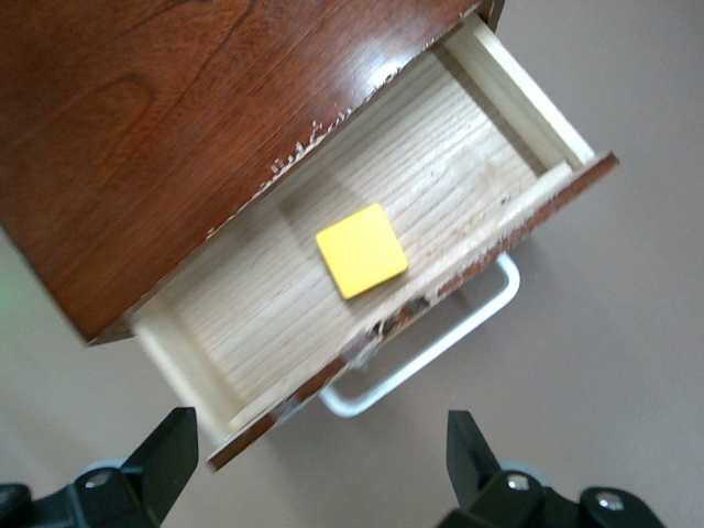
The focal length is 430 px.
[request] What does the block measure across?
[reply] approximately 2.0 in
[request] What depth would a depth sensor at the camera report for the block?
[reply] approximately 11.3 in
